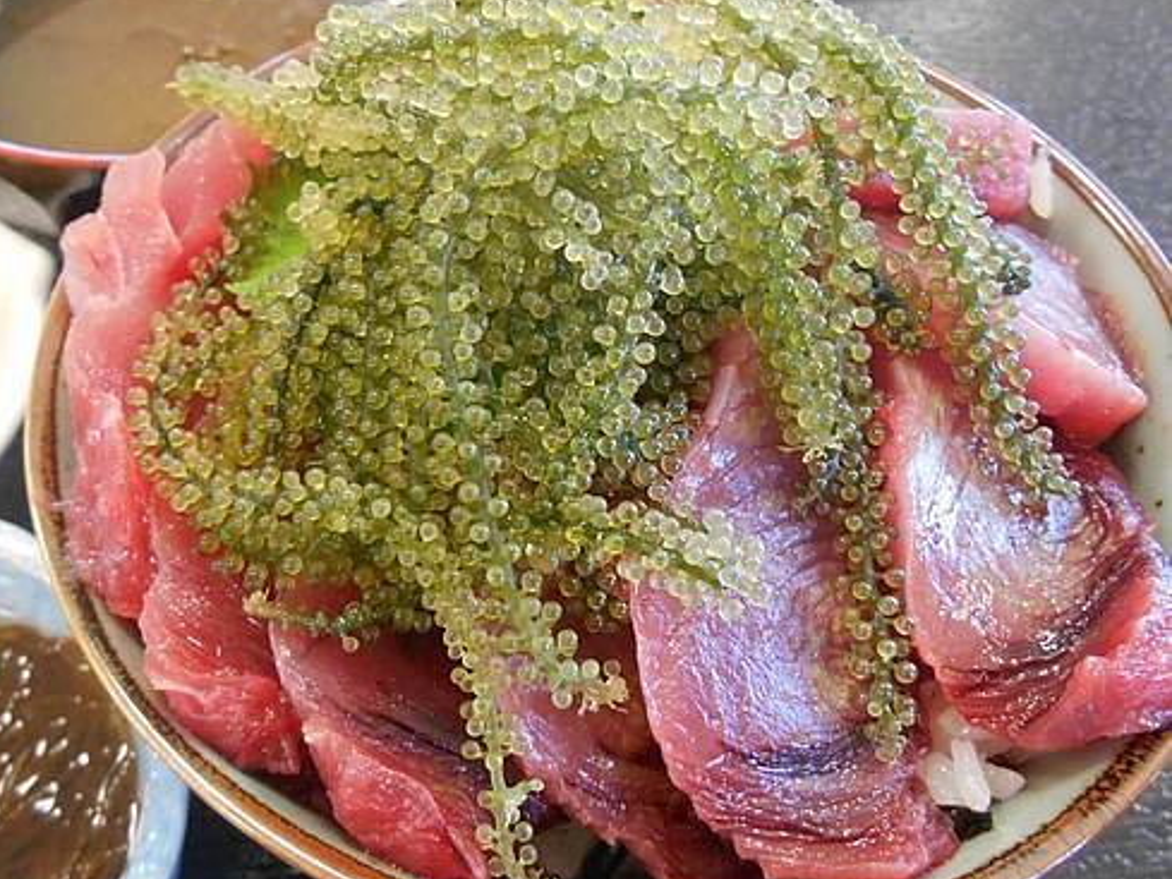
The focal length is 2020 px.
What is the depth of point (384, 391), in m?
0.25
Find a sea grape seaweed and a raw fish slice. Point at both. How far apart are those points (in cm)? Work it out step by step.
Sea grape seaweed: pixel (564, 312), depth ~ 24.9 cm
Raw fish slice: pixel (772, 674), depth ~ 25.3 cm
Difference across the image ~ 5.2 cm
Depth difference = 25.3 - 24.9 = 0.4 cm
Straight-line distance = sqrt(difference across the image**2 + depth difference**2) = sqrt(5.2**2 + 0.4**2) = 5.2 cm
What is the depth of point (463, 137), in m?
0.25
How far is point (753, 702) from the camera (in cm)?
25.1
